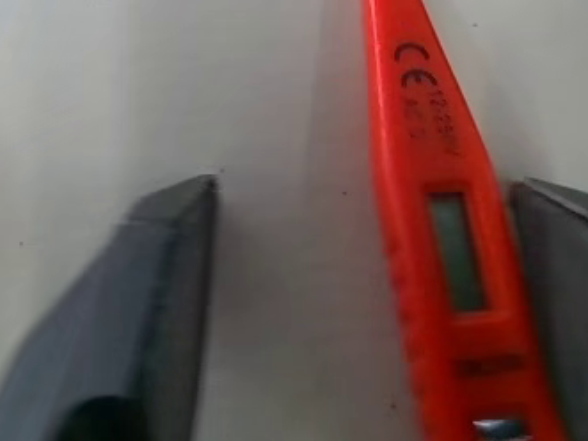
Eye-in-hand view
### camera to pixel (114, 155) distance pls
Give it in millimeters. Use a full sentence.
The camera is separated from pixel (114, 155) by 105 millimeters.

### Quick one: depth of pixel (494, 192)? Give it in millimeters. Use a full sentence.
Along the camera's viewing axis, pixel (494, 192) is 94 millimeters out.

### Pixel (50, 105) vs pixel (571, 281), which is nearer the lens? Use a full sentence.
Depth-wise, of pixel (50, 105) and pixel (571, 281), the nearer is pixel (571, 281).

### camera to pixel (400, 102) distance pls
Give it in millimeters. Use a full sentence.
Pixel (400, 102) appears at a camera distance of 97 millimeters.

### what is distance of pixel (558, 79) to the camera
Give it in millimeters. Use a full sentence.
The scene depth at pixel (558, 79) is 107 millimeters.

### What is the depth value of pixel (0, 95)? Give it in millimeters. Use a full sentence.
Pixel (0, 95) appears at a camera distance of 107 millimeters.

